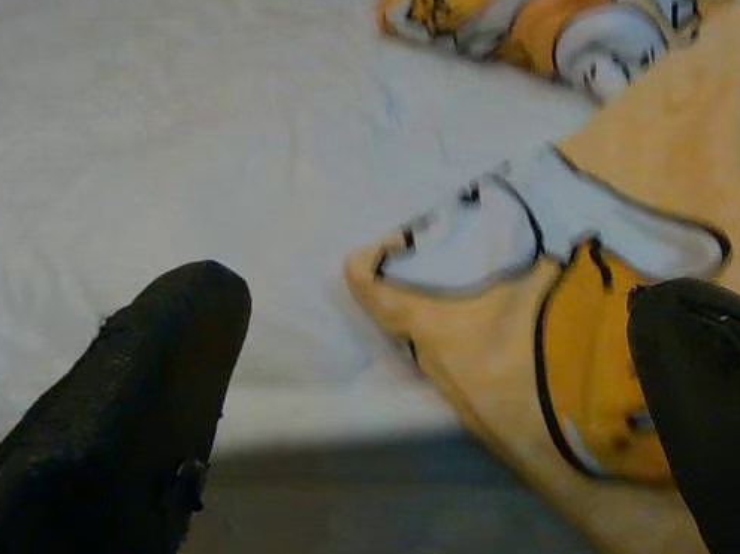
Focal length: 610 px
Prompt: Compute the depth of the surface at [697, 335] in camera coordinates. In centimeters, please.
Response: Somewhere near 8.2 cm.

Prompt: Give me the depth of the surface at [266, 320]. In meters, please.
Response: It's 0.397 m away.

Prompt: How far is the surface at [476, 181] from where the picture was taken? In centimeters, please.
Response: Depth: 43.7 cm.

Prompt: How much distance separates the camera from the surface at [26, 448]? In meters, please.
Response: Approximately 0.060 m.

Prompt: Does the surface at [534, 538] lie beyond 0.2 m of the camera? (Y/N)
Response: Y

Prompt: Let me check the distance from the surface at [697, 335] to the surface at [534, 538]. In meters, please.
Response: Roughly 0.363 m in a straight line.

